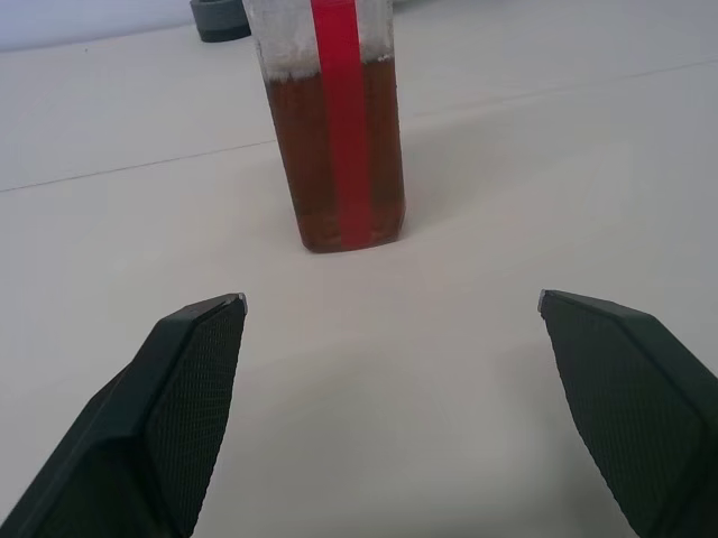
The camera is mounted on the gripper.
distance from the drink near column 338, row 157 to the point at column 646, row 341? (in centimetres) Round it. 11 centimetres
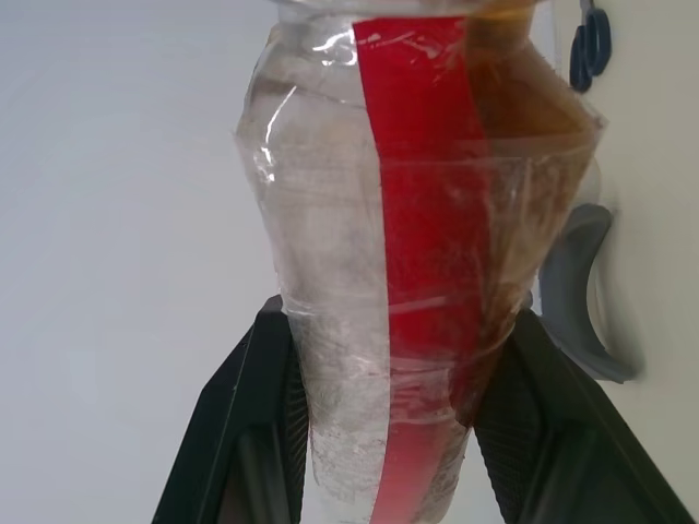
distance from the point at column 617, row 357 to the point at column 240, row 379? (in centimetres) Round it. 44 centimetres
